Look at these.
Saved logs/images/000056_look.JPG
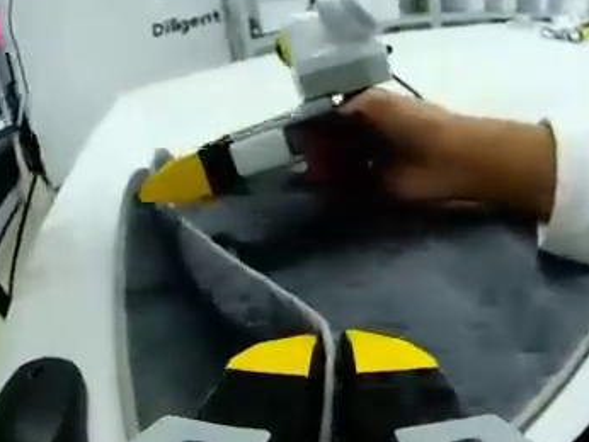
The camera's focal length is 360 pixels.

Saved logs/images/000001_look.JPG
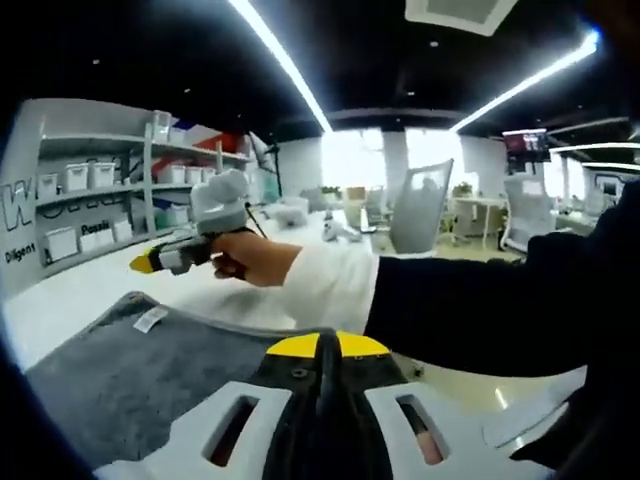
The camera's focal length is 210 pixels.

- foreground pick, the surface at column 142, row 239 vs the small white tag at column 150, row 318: small white tag at column 150, row 318
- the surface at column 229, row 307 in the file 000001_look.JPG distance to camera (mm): 263
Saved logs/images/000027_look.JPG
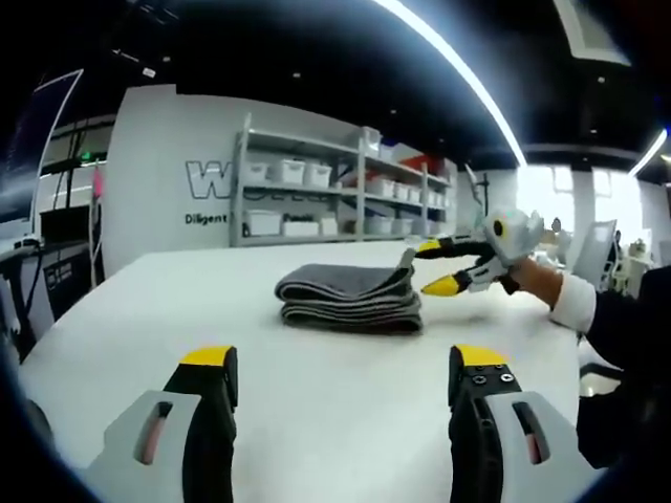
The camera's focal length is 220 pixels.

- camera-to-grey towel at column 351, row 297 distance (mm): 261
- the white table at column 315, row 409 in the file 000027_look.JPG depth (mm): 133
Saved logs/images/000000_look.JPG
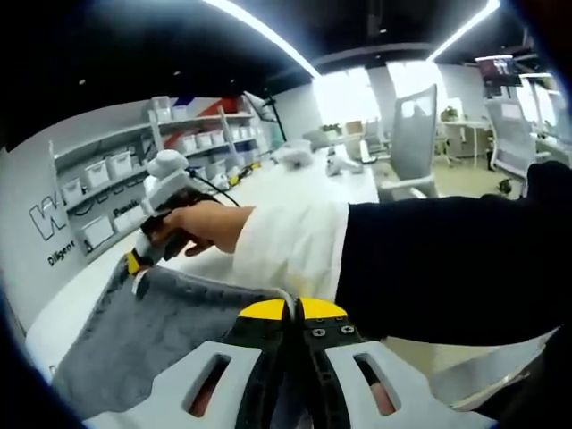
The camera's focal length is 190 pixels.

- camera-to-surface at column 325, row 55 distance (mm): 3462
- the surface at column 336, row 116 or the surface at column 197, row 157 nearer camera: surface at column 197, row 157
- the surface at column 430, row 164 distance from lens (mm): 515
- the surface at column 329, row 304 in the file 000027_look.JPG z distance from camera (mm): 264
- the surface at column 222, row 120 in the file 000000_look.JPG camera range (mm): 3147
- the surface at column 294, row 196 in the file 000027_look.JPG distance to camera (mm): 2984
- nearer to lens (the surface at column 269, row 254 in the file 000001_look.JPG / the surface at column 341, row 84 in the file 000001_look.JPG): surface at column 269, row 254 in the file 000001_look.JPG
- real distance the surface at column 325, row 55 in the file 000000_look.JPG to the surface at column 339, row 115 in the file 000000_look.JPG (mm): 1851
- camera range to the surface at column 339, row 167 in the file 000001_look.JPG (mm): 5522
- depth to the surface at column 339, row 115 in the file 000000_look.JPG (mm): 4825
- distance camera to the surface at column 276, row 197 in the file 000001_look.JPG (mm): 2013
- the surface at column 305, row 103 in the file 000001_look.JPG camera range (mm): 3828
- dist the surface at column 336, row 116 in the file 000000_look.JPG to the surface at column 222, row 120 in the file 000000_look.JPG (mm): 3317
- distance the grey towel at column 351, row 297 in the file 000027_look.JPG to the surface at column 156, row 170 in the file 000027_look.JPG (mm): 2806
